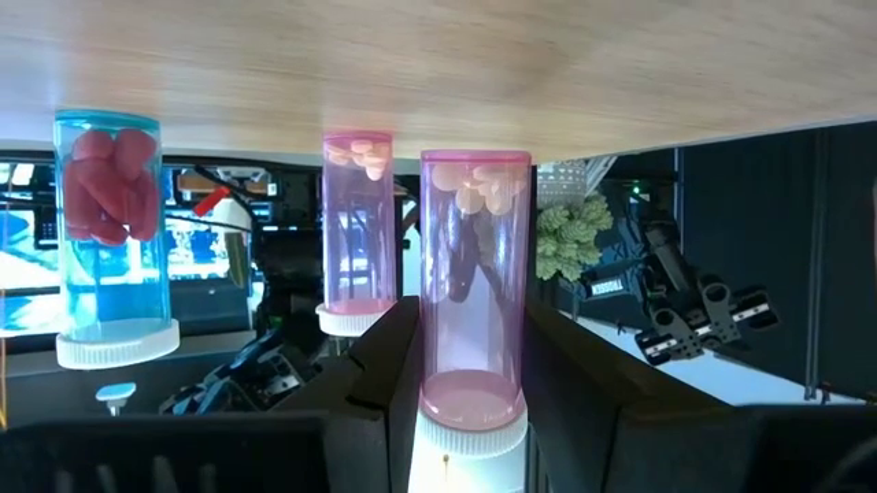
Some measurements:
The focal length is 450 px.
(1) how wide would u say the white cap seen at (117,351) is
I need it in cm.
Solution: It measures about 1.2 cm.
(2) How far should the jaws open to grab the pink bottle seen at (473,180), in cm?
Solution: It measures about 2.1 cm.
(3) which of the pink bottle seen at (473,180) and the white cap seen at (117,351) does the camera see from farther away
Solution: The white cap, by depth.
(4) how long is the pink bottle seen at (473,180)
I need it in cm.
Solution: Probably 6.1 cm.
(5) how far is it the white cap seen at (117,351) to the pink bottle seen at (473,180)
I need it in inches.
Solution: They're about 3.8 in apart.
